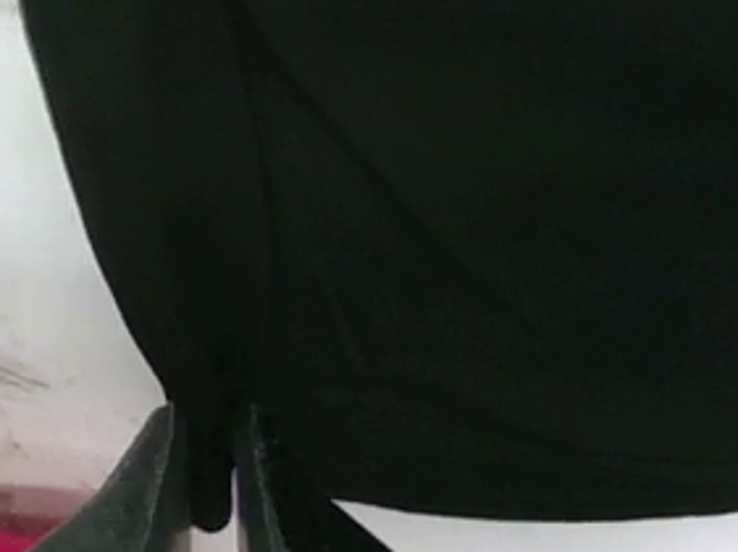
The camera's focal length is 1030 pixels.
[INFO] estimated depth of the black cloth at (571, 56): 11.9 centimeters
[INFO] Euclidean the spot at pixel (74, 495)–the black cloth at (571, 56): 7.3 centimeters
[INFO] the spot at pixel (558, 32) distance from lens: 11.8 centimeters
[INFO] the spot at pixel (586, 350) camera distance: 14.4 centimeters
